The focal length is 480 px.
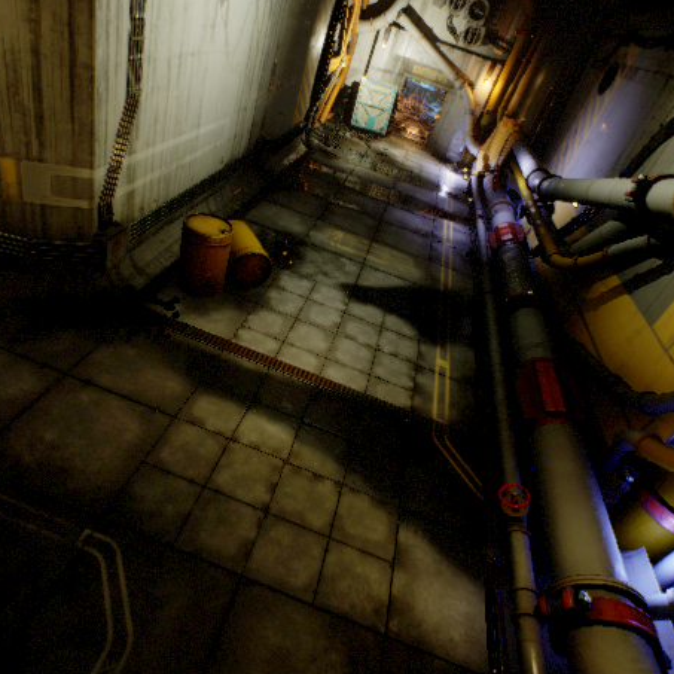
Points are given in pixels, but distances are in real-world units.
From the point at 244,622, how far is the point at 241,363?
138 inches

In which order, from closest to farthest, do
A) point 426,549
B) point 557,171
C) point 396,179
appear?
point 426,549 < point 557,171 < point 396,179

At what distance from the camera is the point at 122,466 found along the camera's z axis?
518cm

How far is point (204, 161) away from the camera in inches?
364

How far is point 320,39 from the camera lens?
46.6ft

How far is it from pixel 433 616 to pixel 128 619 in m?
2.96

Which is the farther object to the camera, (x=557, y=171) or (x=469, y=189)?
(x=469, y=189)

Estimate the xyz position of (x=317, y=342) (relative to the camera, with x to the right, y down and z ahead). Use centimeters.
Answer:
(-34, 9, 801)

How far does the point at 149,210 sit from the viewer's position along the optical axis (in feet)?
25.6

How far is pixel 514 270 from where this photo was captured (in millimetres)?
11345

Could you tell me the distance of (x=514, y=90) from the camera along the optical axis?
61.9ft

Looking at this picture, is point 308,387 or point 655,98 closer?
point 308,387

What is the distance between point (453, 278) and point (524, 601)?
7800mm

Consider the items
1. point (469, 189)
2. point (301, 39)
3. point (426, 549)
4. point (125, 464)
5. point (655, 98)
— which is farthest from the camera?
point (469, 189)

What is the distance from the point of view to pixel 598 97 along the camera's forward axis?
13651 millimetres

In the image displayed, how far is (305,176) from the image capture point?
47.1ft

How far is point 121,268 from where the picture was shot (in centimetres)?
753

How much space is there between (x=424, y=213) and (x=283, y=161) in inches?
184

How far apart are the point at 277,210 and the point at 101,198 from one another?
5840 mm

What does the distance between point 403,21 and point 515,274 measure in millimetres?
13672

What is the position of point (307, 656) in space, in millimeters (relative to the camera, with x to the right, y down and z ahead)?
(-276, 2871, 4327)

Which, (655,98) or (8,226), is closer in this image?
(8,226)

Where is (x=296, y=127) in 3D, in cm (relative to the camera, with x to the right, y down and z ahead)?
(-132, -680, 1523)
